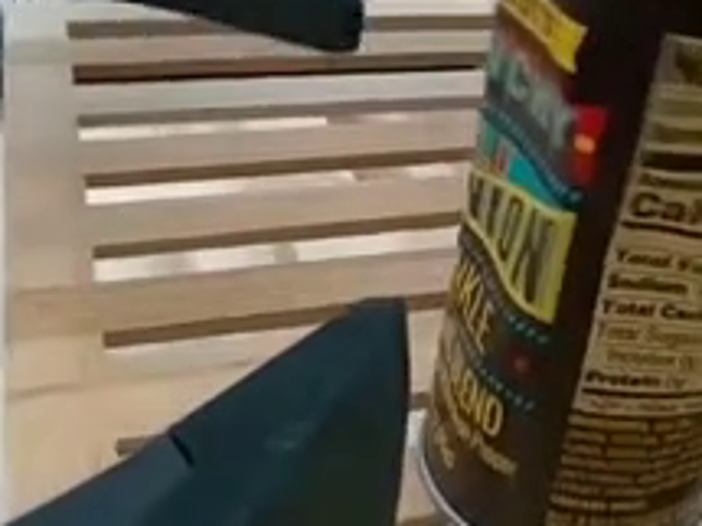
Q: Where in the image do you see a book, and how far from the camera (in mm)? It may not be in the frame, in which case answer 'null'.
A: null
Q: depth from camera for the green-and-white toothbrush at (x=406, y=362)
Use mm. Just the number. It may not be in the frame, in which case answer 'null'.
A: null
Q: Depth reading at the jar at (x=654, y=174) (mm)? Just the number. It may not be in the frame, in which case answer 'null'.
A: 121
